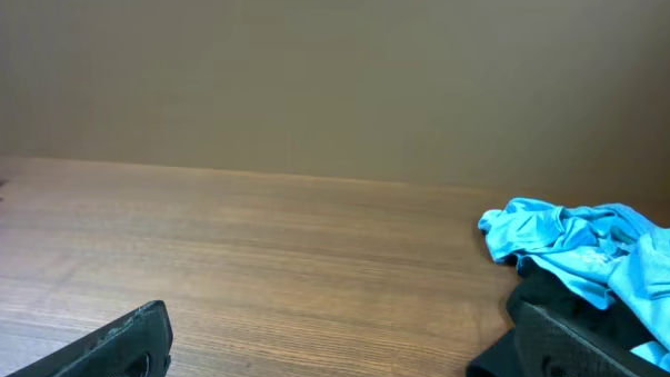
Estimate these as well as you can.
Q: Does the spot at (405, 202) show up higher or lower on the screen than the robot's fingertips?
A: In the 2D image, the spot at (405, 202) appears higher than the robot's fingertips.
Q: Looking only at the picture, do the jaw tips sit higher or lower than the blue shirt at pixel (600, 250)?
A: The jaw tips are lower in the picture.
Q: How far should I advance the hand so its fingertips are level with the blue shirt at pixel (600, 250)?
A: 24.2 cm.
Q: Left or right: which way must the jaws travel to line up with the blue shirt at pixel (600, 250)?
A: Right, that's it.
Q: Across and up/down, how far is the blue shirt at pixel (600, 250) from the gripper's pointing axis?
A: Shift 25.7 cm right and 14.3 cm down.
